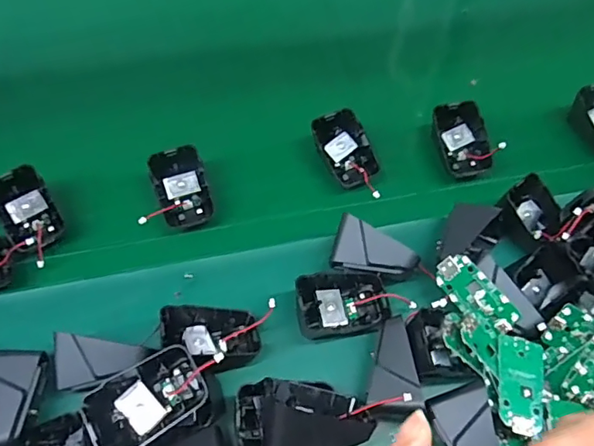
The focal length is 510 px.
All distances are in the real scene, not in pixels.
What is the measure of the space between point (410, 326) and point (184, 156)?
238 millimetres

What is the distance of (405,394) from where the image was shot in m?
0.32

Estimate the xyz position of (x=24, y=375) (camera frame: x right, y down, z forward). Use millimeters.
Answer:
(-181, 102, 344)

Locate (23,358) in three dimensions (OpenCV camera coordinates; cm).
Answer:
(-18.6, 9.2, 35.2)

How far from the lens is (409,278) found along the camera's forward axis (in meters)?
0.41

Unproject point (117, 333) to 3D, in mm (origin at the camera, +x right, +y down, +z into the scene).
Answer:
(-147, 91, 424)

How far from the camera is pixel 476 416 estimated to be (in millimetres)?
321

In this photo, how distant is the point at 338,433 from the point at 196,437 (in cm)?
9.1

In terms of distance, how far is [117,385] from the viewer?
0.32 meters

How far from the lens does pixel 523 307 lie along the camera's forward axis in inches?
13.80

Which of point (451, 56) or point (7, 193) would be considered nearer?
point (7, 193)

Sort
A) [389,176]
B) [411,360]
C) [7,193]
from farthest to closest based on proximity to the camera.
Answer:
[389,176] → [7,193] → [411,360]

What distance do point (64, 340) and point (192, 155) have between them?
0.595 feet

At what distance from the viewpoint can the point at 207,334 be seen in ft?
1.23

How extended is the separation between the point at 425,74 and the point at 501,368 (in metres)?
0.72

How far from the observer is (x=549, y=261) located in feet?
1.25

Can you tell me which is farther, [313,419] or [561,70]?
[561,70]

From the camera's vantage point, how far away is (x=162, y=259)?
0.46 m

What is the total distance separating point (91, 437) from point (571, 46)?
93.3 cm

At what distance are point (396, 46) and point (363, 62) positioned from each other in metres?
0.07

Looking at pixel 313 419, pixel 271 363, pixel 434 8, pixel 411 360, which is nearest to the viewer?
pixel 313 419

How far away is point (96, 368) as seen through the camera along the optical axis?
13.50 inches
